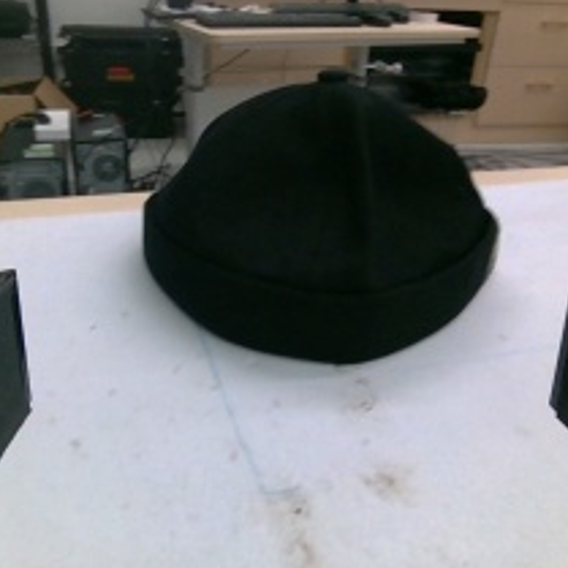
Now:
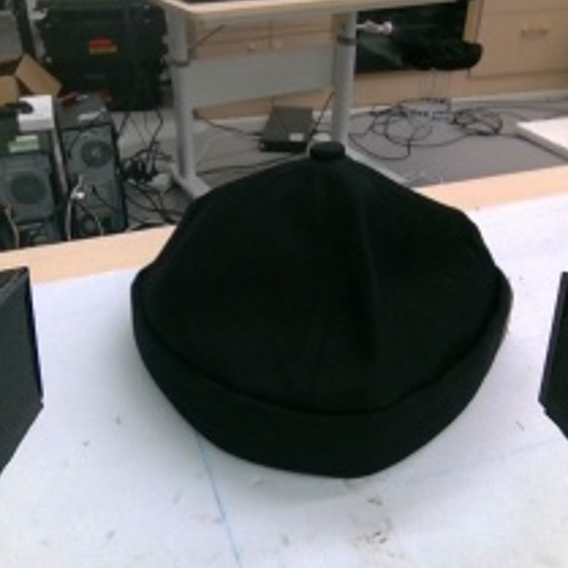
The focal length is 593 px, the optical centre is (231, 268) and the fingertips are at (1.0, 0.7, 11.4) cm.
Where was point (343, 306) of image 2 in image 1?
[340, 203]
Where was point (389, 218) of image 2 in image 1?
[386, 134]
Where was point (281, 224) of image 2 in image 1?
[287, 133]
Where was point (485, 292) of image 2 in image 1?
[473, 223]
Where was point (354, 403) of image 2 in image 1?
[349, 284]
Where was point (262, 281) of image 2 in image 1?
[267, 182]
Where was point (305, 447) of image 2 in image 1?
[300, 327]
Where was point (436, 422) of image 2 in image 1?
[423, 324]
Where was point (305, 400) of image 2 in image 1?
[302, 281]
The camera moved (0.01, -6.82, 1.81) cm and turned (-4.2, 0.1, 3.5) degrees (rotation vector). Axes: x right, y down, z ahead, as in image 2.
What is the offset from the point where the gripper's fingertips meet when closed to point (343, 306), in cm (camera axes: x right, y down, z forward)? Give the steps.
In image 1: (340, 203)
Lens distortion: small
Without the rotation = (340, 203) rotated by (4.2, -0.1, -3.5) degrees = (335, 152)
Parallax in y = 152 - 306 = -154 px
Pixels from centre = 152 - 268 = -116 px
Depth = (focal length × move down - pixels from centre × move ahead) / parallax = (593 × (-6.82) - (-116) × 1.81) / (-154) = (-4044.26 - (-209.96)) / (-154) = -3834.3 / (-154) = 24.9 cm
Right of the camera = (x - centre x) × depth / focal length = (343 - 231) × 24.9 / 593 = 4.7 cm
Down from the camera = (y - centre y) × depth / focal length = (306 - 268) × 24.9 / 593 = 1.6 cm
Offset = (right, down, depth) - fingertips = (4.7, 1.6, 24.9) - (1.0, 0.7, 11.4) = (3.7, 0.9, 13.5) cm
Between the fingers? no
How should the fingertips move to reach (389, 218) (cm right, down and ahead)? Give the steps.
In image 1: (386, 134)
Lens distortion: small
Without the rotation = (386, 134) rotated by (4.2, -0.1, -3.5) degrees = (378, 78)
Parallax in y = 78 - 218 = -140 px
Pixels from centre = 78 - 268 = -190 px
Depth = (focal length × move down - pixels from centre × move ahead) / parallax = (593 × (-6.82) - (-190) × 1.81) / (-140) = (-4044.26 - (-343.9)) / (-140) = -3700.36 / (-140) = 26.4 cm
Right of the camera = (x - centre x) × depth / focal length = (389 - 231) × 26.4 / 593 = 7.0 cm
Down from the camera = (y - centre y) × depth / focal length = (218 - 268) × 26.4 / 593 = -2.2 cm
Offset = (right, down, depth) - fingertips = (7.0, -2.2, 26.4) - (1.0, 0.7, 11.4) = (6.0, -2.9, 15.0) cm
Between the fingers? no
